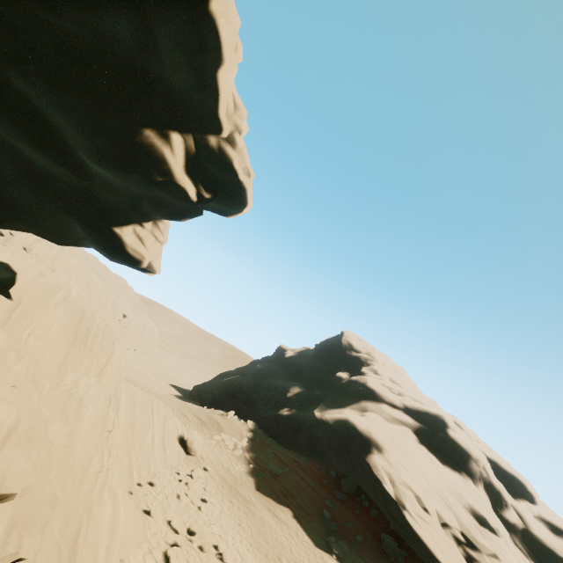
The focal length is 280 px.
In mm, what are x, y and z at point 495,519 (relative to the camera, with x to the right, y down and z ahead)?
(16515, 18346, 21703)

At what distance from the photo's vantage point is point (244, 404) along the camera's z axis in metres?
37.9

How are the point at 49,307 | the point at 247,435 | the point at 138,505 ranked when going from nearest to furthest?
the point at 49,307
the point at 138,505
the point at 247,435

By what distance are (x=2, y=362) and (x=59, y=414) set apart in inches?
180

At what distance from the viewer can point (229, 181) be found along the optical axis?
10.0 meters

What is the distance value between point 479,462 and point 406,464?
9596mm

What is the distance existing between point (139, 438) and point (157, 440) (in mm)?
1932

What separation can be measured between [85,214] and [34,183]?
1.47 metres

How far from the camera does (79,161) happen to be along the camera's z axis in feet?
26.3

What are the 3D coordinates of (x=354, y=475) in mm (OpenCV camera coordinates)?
(6128, 16182, 23484)

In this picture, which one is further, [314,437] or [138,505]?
[314,437]

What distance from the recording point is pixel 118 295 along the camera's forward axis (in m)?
68.5

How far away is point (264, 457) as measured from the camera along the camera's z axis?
24766 mm

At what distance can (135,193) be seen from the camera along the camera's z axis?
29.8ft

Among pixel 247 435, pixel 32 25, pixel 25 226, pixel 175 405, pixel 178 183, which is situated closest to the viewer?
pixel 32 25

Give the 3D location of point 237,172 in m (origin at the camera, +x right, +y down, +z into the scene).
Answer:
(-1.50, -3.74, 9.69)

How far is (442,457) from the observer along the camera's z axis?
84.8ft

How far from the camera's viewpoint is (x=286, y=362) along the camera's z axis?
4766 cm

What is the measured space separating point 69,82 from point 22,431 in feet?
26.2

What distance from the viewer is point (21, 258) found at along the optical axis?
465 inches

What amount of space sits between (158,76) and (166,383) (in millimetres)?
44475

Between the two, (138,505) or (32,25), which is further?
(138,505)

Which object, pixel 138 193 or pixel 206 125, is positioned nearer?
pixel 206 125
